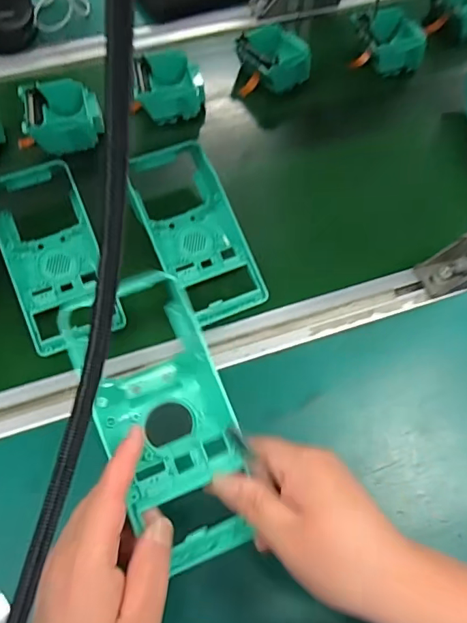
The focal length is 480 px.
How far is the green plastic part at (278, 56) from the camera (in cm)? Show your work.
Edges: (236, 54), (311, 54)
True span ≈ 9.0 cm
Apparent span = 311 - 236 = 75 px
Distance from the camera = focal length × true span / apparent span = 480 × 9.0 / 75 = 57.6 cm
